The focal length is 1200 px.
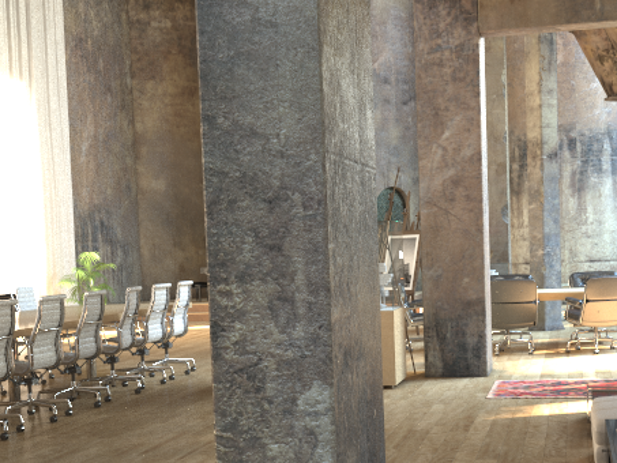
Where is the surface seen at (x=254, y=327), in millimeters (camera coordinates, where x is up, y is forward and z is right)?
(-343, 4244, -194)

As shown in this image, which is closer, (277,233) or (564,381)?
(277,233)

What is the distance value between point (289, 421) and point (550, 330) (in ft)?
45.2

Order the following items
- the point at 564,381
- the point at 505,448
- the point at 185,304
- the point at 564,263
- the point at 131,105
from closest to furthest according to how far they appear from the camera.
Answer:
1. the point at 505,448
2. the point at 564,381
3. the point at 185,304
4. the point at 564,263
5. the point at 131,105

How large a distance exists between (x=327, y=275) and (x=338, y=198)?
35 cm

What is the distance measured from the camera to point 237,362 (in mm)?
4255

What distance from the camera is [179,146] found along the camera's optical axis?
89.6 ft

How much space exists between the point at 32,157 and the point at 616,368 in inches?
496

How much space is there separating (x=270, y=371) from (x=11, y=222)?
665 inches

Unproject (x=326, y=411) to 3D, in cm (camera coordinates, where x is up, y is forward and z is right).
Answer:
(-64, 418, 6)

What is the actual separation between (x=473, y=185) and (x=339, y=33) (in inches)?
289

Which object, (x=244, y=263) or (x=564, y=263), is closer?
(x=244, y=263)

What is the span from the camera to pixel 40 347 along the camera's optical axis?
31.7 ft

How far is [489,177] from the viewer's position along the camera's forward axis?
61.0ft

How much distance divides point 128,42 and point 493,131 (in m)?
11.0

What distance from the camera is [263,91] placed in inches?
167

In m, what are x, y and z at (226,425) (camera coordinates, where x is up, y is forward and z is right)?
(-0.70, 4.26, -0.29)

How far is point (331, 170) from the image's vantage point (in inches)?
169

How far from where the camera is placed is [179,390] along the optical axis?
453 inches

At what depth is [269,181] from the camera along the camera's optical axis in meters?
4.24

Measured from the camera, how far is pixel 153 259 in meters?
27.0

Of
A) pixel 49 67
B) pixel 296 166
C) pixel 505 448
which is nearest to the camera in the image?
pixel 296 166

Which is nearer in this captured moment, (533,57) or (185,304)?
(185,304)
